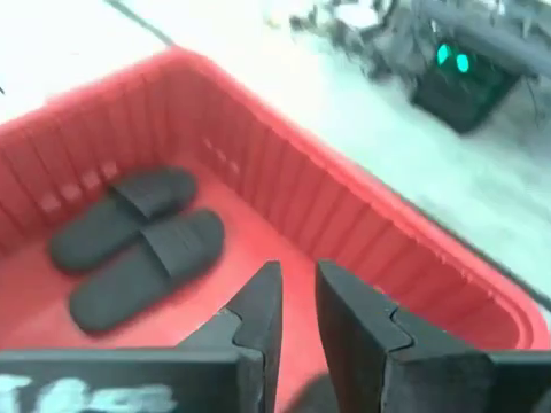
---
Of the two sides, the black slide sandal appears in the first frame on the left.
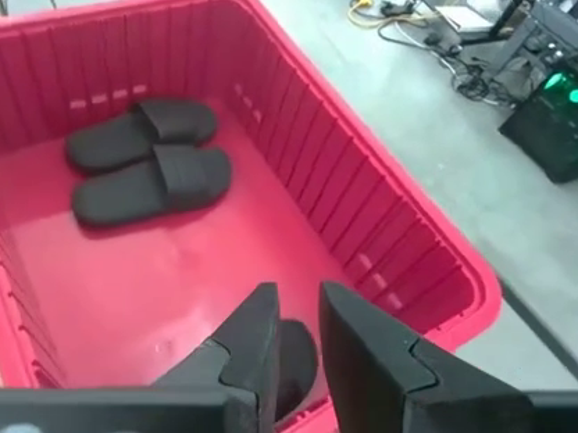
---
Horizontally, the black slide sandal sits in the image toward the left.
